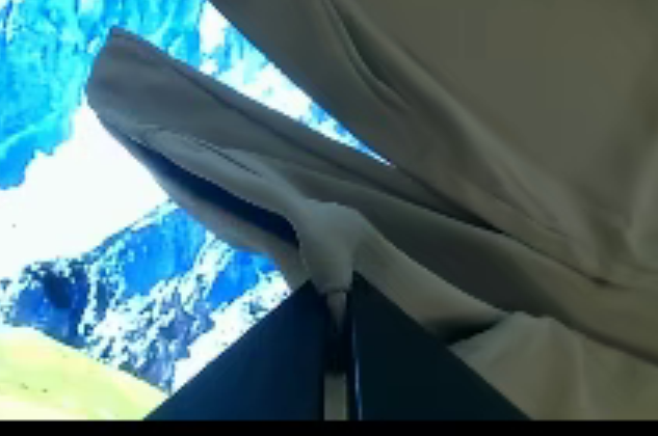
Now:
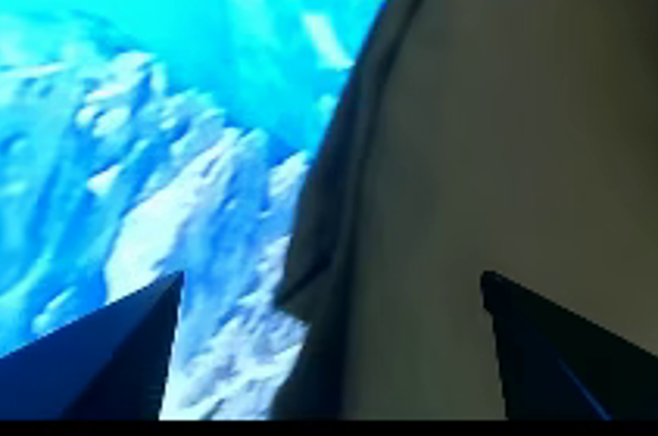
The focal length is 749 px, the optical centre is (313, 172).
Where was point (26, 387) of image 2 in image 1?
on the gripper
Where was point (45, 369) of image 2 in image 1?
on the gripper
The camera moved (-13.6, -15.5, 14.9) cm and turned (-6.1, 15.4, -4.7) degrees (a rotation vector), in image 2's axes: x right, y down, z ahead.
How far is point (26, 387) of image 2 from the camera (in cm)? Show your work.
Same point in image 1: it moves with the camera, so can't triangulate
Estimated depth ≈ 10.3 cm
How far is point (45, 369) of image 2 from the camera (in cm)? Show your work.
Same point in image 1: it moves with the camera, so can't triangulate
Estimated depth ≈ 10.9 cm
